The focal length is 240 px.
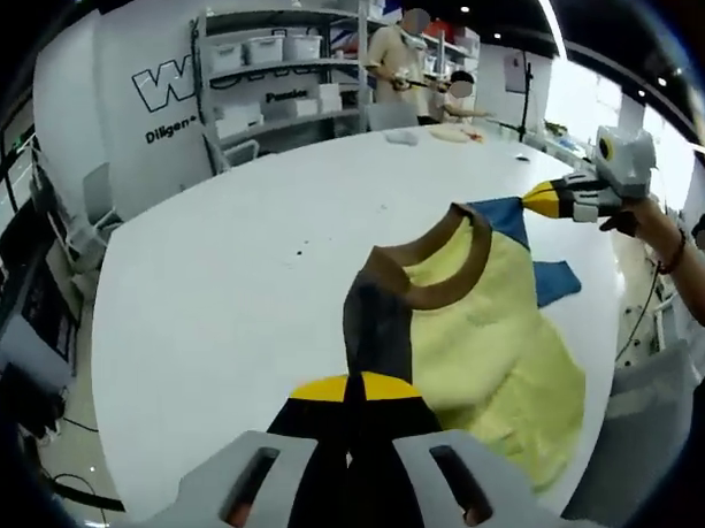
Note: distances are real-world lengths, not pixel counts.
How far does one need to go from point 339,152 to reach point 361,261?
60.9 cm

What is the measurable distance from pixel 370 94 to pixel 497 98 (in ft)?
9.79

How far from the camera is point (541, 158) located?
3.587ft

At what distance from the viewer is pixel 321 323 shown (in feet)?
1.03

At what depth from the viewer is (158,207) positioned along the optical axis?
2.027 feet

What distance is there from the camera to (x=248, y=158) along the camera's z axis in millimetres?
1625

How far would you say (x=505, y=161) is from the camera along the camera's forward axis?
0.89 metres

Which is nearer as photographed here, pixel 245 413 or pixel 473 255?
pixel 473 255

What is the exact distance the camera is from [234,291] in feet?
1.17

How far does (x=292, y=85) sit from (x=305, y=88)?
164mm

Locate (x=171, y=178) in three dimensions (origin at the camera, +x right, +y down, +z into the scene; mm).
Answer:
(-1720, -812, 1750)

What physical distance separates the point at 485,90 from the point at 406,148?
438.7 cm

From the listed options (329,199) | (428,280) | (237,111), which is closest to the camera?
(428,280)

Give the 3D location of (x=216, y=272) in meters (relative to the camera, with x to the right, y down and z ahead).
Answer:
(-0.241, 0.014, 0.387)

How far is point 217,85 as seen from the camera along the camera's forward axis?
158.8 cm

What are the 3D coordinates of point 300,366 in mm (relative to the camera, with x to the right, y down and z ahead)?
(-62, 122, 269)

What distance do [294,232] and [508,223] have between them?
37.4 centimetres

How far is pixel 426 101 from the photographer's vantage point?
1410 millimetres

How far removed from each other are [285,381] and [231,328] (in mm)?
115

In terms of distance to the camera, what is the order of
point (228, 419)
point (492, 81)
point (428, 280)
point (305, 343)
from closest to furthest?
point (428, 280) < point (228, 419) < point (305, 343) < point (492, 81)

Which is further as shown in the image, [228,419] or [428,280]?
[228,419]

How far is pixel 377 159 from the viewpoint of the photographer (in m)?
0.78
